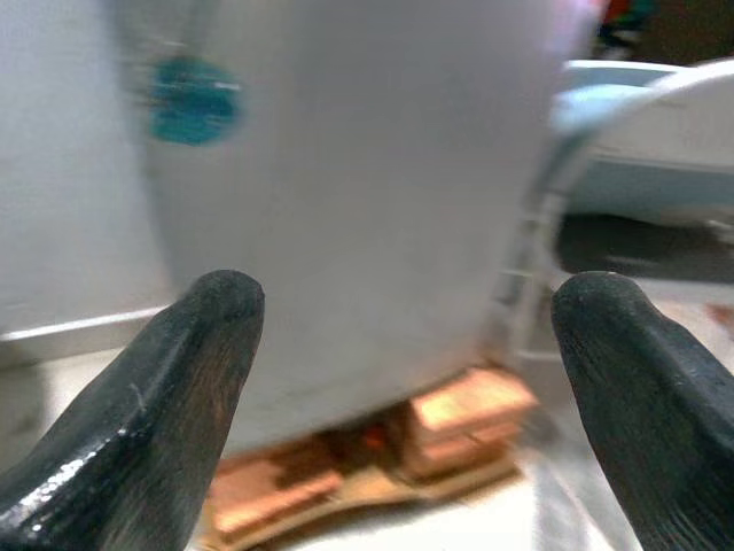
Of the two, the surface at [465, 396] and the surface at [702, 396], which is closest to the camera? -> The surface at [702, 396].
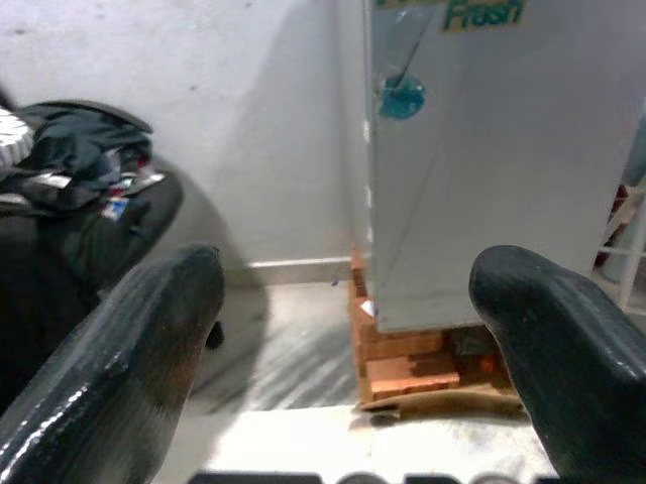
Of the two, the surface at [371, 105] and the surface at [365, 441], which is closest to the camera? -> The surface at [371, 105].
